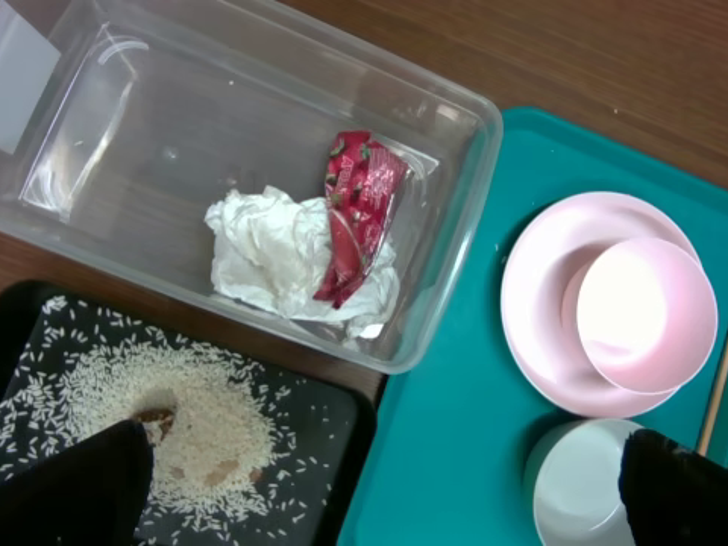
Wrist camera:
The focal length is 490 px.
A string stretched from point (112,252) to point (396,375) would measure 0.23 meters.
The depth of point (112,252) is 0.37 meters.
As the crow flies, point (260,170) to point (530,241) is 0.22 meters.
